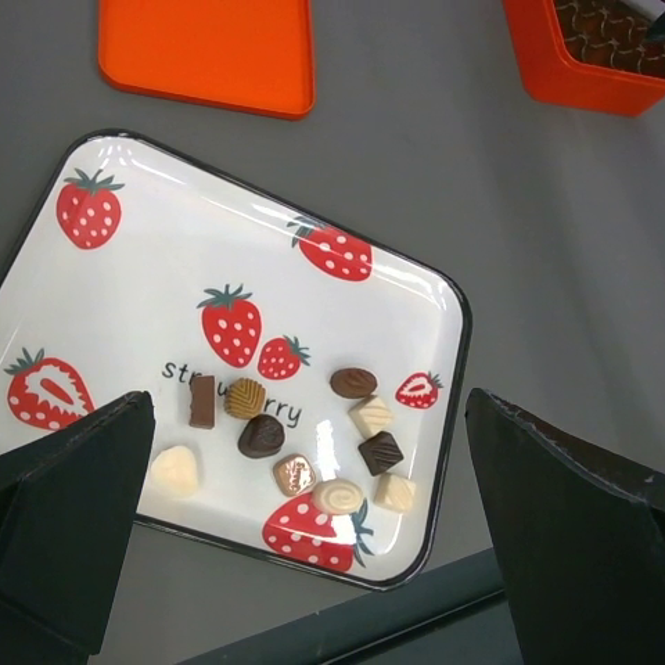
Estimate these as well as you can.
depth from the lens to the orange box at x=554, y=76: 22.5 inches
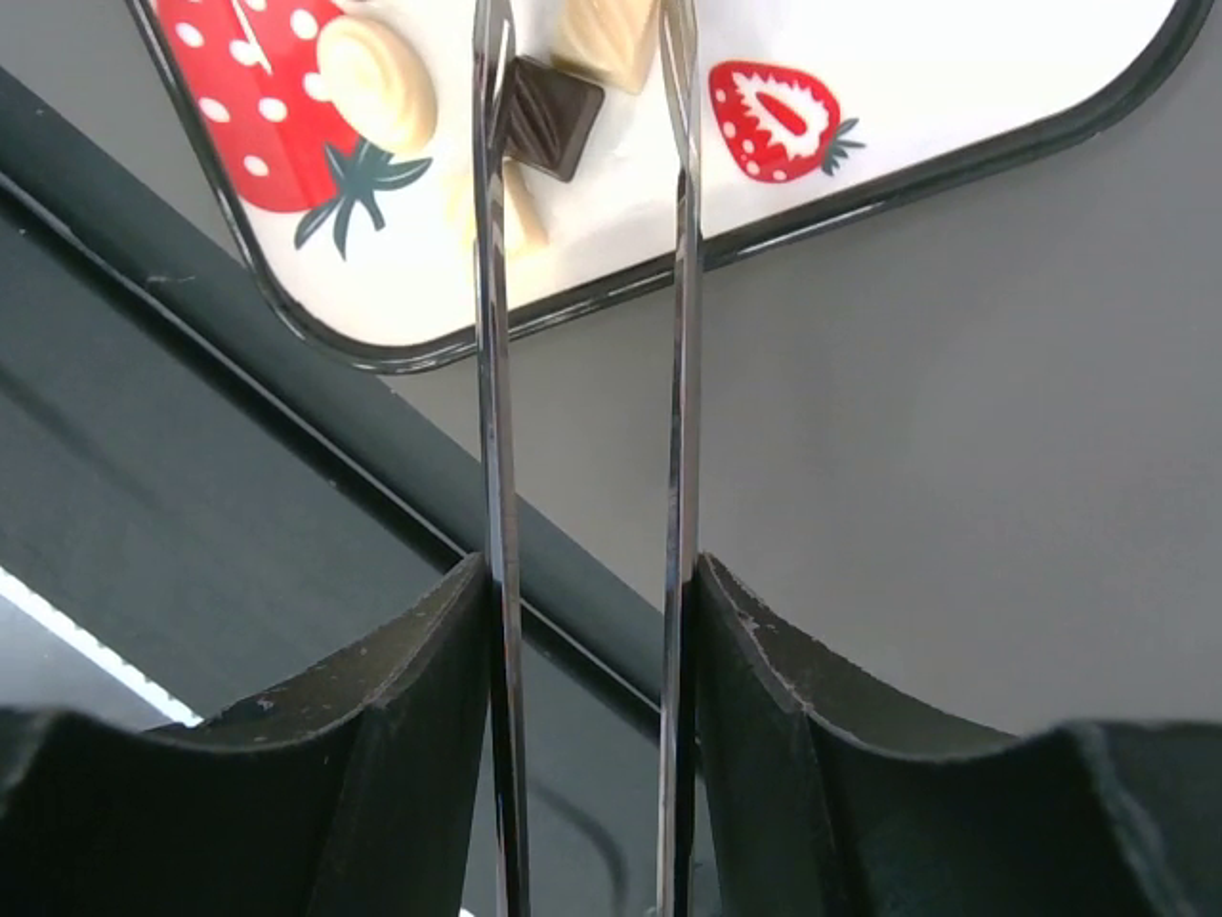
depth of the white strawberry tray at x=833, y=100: 7.9 inches
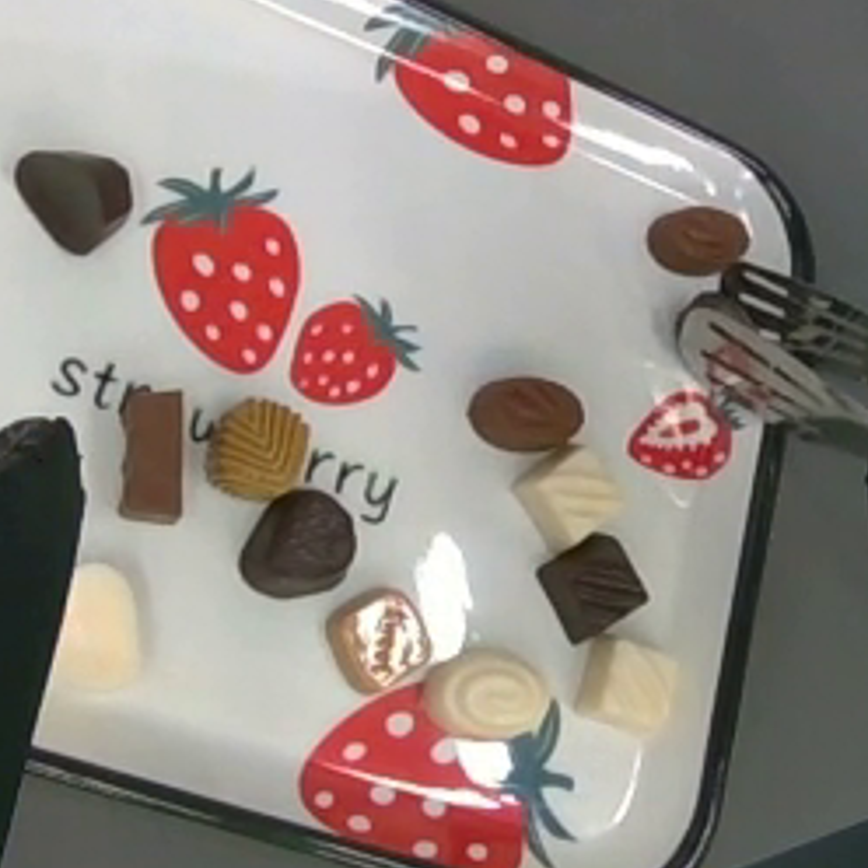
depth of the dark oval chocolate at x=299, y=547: 15.4 inches
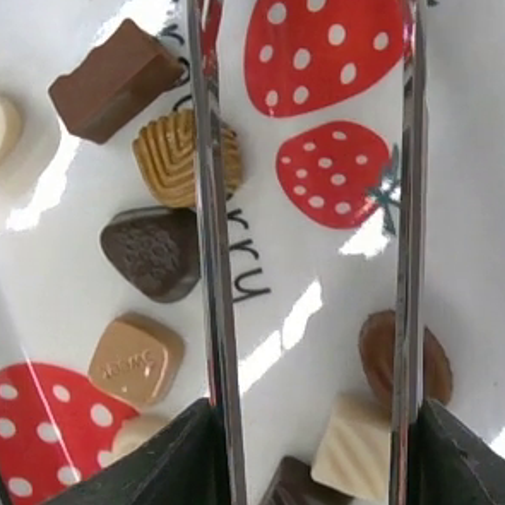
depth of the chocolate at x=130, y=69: 7.6 inches
